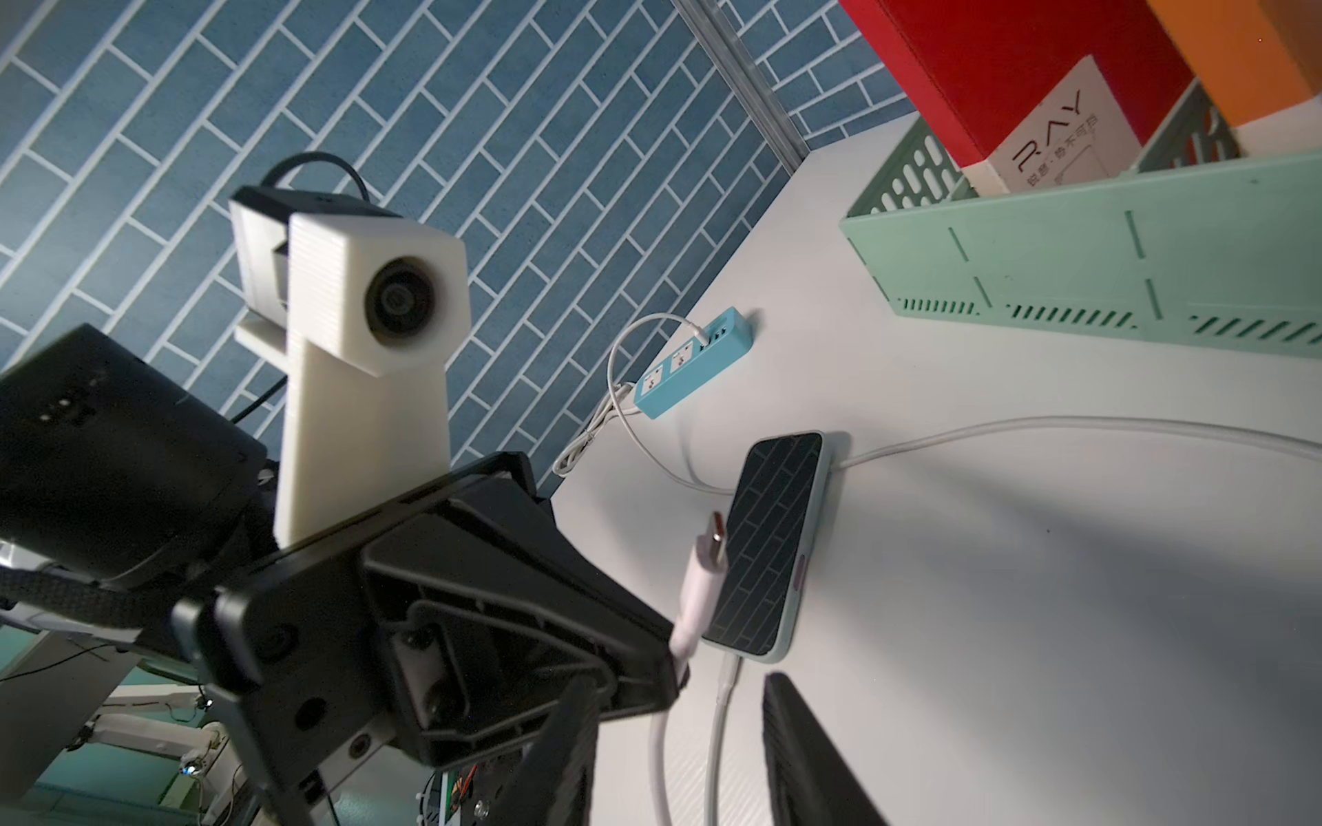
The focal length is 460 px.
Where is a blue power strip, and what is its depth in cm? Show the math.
Location: (695, 363)
Endpoints: (637, 407), (748, 322)
Size in pixels = √((748 - 637)² + (407 - 322)²) = 140 px
Physical size ≈ 16.3 cm
Depth = focal length × physical size / size in pixels = 460 × 16.3 / 140 = 53.6 cm
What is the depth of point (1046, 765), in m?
0.17
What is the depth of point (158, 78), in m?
0.47
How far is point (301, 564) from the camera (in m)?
0.10
